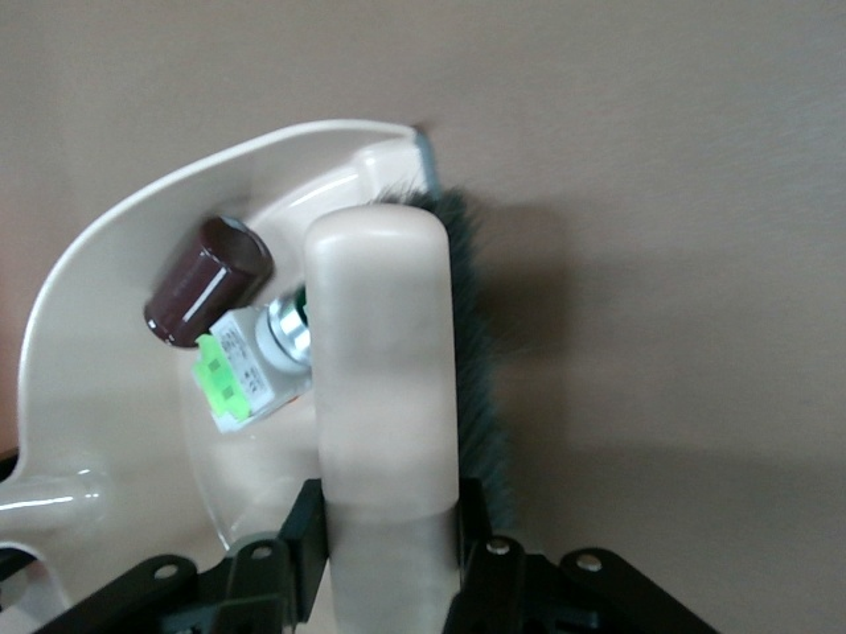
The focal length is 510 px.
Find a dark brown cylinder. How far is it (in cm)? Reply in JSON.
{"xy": [205, 281], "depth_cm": 18.6}
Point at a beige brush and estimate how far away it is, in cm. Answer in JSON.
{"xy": [384, 342], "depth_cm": 13.0}
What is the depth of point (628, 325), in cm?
15.1
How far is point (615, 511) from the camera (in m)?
0.16
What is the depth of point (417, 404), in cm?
13.2
